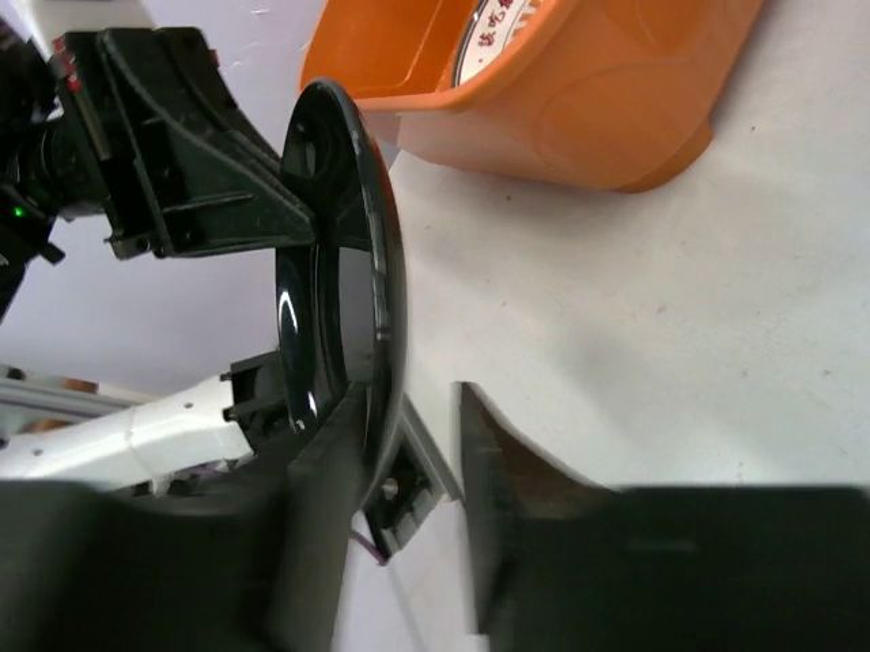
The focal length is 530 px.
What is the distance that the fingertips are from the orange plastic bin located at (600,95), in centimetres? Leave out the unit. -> 21.9
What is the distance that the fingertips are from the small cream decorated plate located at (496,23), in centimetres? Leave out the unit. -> 42.2
